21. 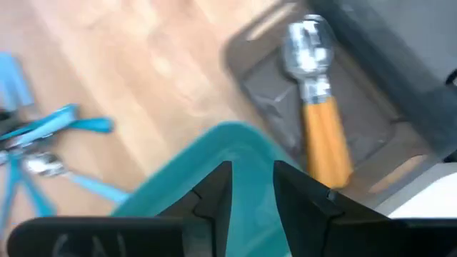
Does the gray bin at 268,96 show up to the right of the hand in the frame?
yes
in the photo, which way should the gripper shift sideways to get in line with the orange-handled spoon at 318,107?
right
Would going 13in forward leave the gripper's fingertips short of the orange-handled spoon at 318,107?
no
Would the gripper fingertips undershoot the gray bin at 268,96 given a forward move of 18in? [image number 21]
no
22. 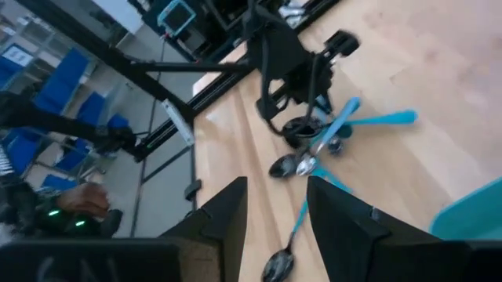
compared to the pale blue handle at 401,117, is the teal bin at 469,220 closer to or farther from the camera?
closer
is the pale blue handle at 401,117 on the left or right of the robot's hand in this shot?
right
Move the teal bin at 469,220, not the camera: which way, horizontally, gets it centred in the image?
left
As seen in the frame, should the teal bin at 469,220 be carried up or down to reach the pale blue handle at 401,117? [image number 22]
up
